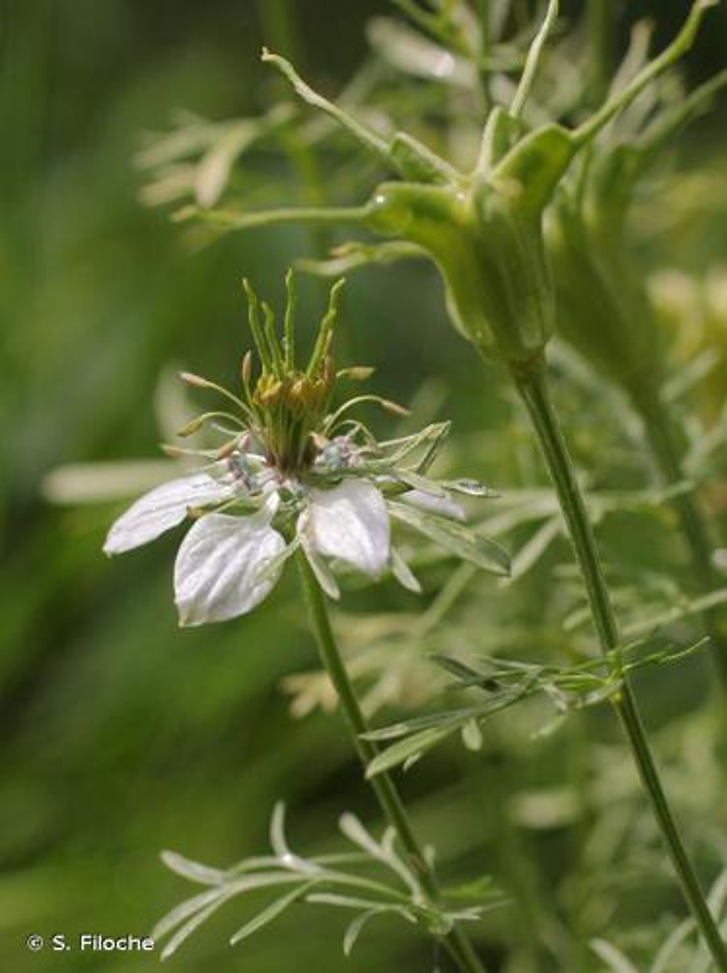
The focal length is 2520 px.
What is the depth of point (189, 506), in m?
0.203
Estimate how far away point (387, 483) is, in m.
0.202
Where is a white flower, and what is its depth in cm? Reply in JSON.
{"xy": [253, 540], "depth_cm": 19.9}
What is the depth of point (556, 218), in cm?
26.1
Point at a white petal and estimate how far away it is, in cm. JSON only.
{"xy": [162, 510], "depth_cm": 20.6}
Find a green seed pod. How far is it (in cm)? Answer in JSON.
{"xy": [479, 261], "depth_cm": 19.5}
